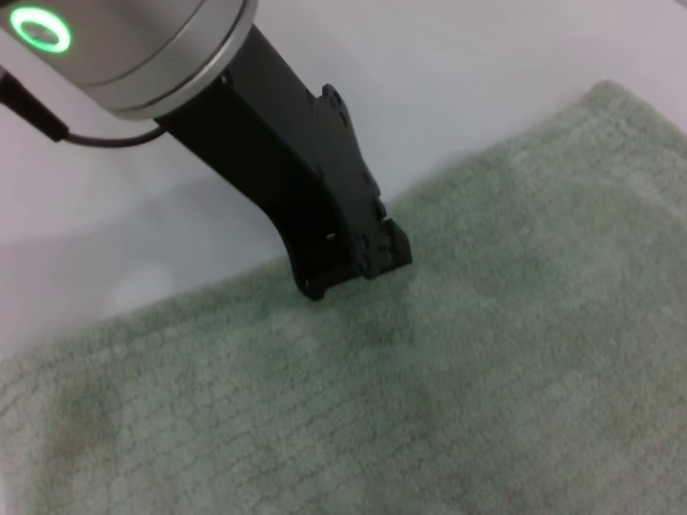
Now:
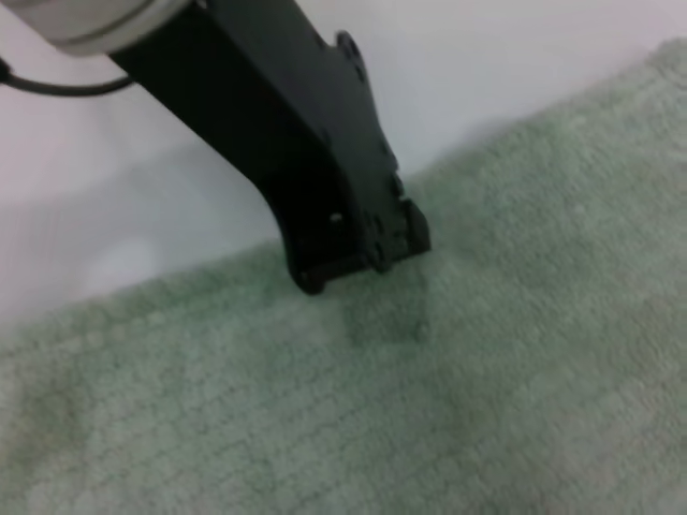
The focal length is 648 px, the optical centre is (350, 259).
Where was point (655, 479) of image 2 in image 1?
[590, 451]
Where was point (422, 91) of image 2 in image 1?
[390, 132]
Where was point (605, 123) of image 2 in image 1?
[547, 157]
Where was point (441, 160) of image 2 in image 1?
[409, 191]
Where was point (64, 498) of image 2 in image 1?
[100, 483]
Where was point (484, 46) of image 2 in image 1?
[443, 91]
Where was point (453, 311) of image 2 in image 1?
[422, 319]
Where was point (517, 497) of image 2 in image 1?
[478, 469]
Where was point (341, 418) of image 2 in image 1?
[330, 410]
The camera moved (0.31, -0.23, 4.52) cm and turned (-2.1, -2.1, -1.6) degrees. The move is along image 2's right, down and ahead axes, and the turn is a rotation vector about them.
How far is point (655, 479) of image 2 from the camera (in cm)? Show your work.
Match in image 1: (590, 451)
Lens distortion: small
With the camera's turn undone = (590, 451) rotated by (2.1, 2.1, 1.6) degrees = (610, 435)
Shift in x = 610 - 655 = -45 px
Pixels from centre = 610 - 350 = 260 px
Depth = (focal length * move right - pixels from centre * move ahead) / shift = (648 * 0.31 - 260 * 4.52) / (-45) = (200.88 - 1175.2) / (-45) = -974.32 / (-45) = 21.7 cm
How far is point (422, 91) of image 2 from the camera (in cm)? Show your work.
Match in image 1: (390, 132)
Lens distortion: small
With the camera's turn undone = (390, 132) rotated by (2.1, 2.1, 1.6) degrees = (418, 108)
Shift in y = 108 - 91 = 17 px
Pixels from centre = 108 - 259 = -151 px
Depth = (focal length * move down - pixels from centre * move ahead) / shift = (648 * (-0.23) - (-151) * 4.52) / 17 = (-149.04 - (-682.52)) / 17 = 533.48 / 17 = 31.4 cm
